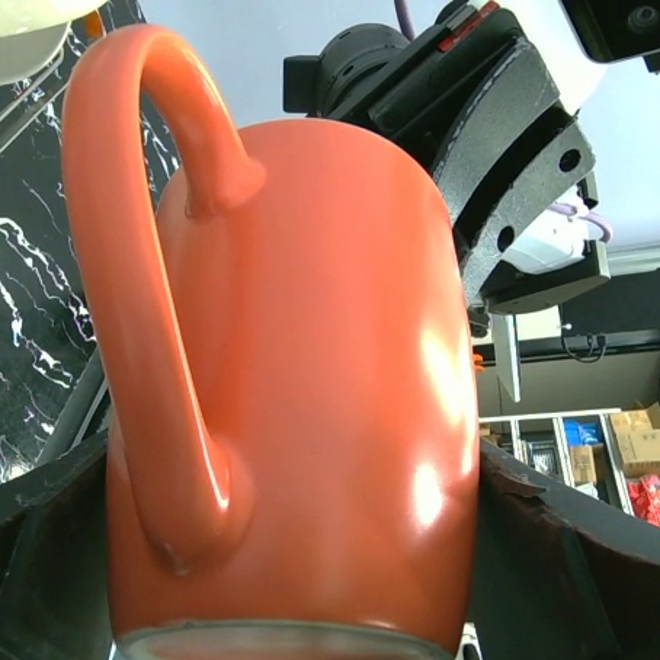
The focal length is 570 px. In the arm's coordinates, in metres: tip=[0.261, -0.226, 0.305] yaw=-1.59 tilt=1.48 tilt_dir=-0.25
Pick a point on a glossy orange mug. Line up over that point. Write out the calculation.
Glossy orange mug: at (284, 335)
Going straight down, the gripper lands: left of the picture
Error right in the picture ≈ -0.054 m, after correcting for the viewing angle (in raw pixels, the point is right of the landing spot)
Error up in the picture ≈ -0.003 m
Picture right, in the arm's axes = (cos(yaw), sin(yaw)) = (cos(-1.59), sin(-1.59)) = (-0.019, -1.000)
Picture up, in the arm's axes = (-sin(yaw), cos(yaw)) = (1.000, -0.019)
Move = error right × picture right + error up × picture up = -0.054 × (-0.019, -1.000) + (-0.003) × (1.000, -0.019) = (-0.002, 0.054) m
New position = tip + move = (0.261, -0.226) + (-0.002, 0.054) = (0.259, -0.172) m
Distance to move = √((-0.002)² + 0.054²) = 0.054 m
Lined up before moving (within 0.02 m)? 0.054 ≥ 0.02, so no
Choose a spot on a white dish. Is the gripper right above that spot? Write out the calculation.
White dish: at (16, 57)
Going straight down, the gripper lands: left of the picture
Error right in the picture ≈ 0.019 m
Error up in the picture ≈ 0.259 m
Picture right, in the arm's axes = (cos(yaw), sin(yaw)) = (cos(-1.59), sin(-1.59)) = (-0.019, -1.000)
Picture up, in the arm's axes = (-sin(yaw), cos(yaw)) = (1.000, -0.019)
Move = error right × picture right + error up × picture up = 0.019 × (-0.019, -1.000) + 0.259 × (1.000, -0.019) = (0.259, -0.024) m
New position = tip + move = (0.261, -0.226) + (0.259, -0.024) = (0.520, -0.250) m
Distance to move = √(0.259² + (-0.024)²) = 0.260 m
Lined up (within 0.02 m)? 0.260 ≥ 0.02, so no
